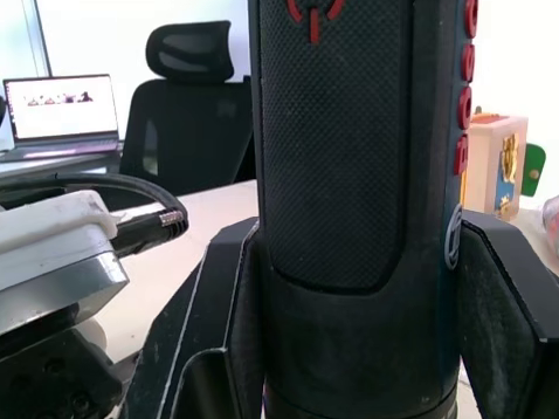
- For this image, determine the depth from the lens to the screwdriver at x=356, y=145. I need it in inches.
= 2.7
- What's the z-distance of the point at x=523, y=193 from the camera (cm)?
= 65.8
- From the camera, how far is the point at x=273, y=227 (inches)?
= 3.1
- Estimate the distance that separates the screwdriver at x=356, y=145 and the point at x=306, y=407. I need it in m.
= 0.050
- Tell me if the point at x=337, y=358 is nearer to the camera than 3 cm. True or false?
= false
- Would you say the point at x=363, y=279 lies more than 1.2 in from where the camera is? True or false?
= true
